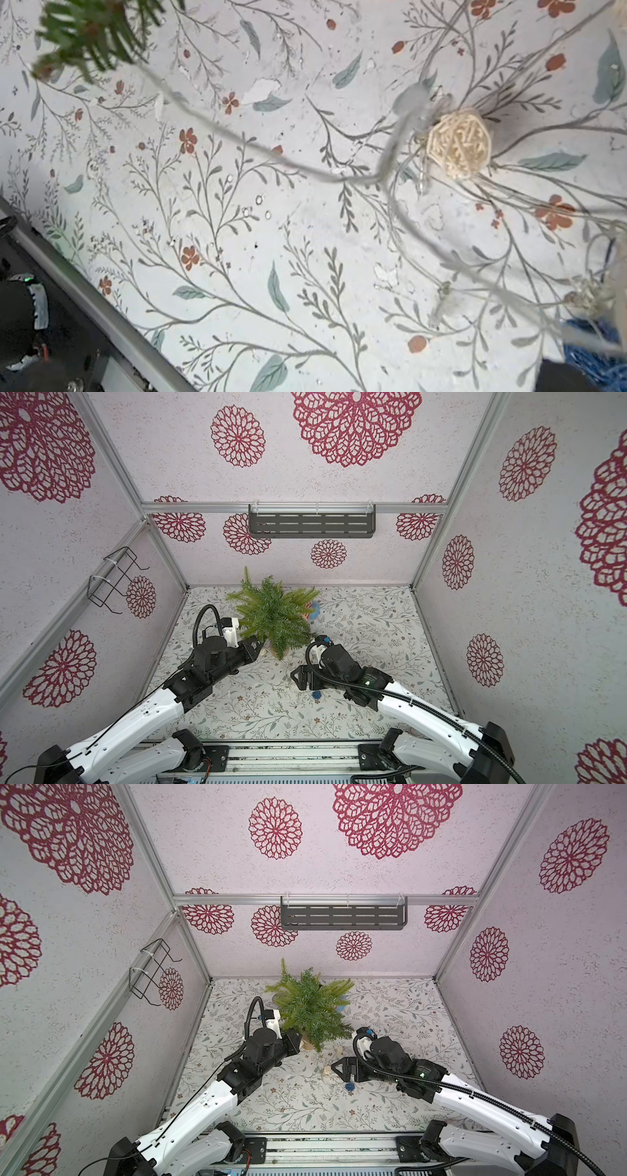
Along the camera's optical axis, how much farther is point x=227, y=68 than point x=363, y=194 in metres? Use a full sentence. The camera's distance to point x=227, y=68 is greater than its distance to point x=363, y=194 by 0.061 m.
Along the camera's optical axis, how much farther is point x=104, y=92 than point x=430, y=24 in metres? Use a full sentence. The camera's distance to point x=104, y=92 is greater than its distance to point x=430, y=24 by 0.155 m.
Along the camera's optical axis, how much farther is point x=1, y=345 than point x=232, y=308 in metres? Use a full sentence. The camera's distance to point x=1, y=345 is greater than its distance to point x=232, y=308 by 0.055 m.
